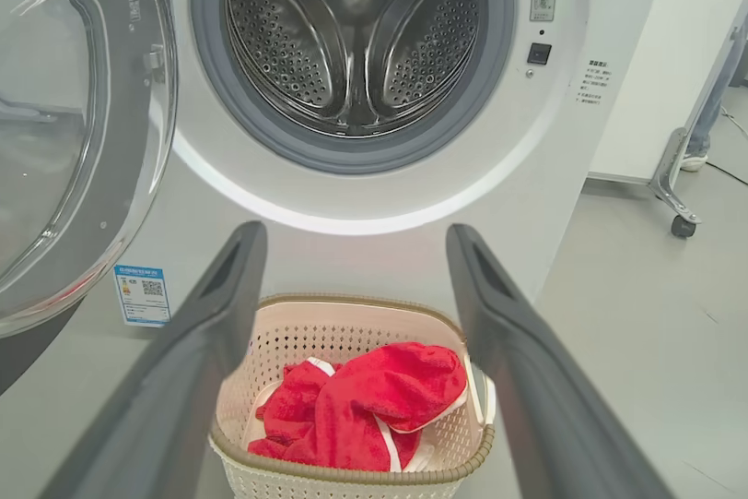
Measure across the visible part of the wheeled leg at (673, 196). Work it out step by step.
Actual size ≈ 23.9 cm
Opposite edges: (666, 147), (680, 237)
Apparent size = √((680 - 666)² + (237 - 147)²) = 91 px
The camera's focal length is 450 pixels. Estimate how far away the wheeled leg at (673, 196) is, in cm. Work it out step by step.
Depth = focal length · actual size / apparent size = 450 · 23.9 / 91 = 118.2 cm
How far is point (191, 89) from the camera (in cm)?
48.2
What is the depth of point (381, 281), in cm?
59.1
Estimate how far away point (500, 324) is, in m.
0.074
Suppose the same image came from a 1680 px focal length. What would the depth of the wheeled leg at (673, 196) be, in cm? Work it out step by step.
Depth = focal length · actual size / apparent size = 1680 · 23.9 / 91 = 441.2 cm
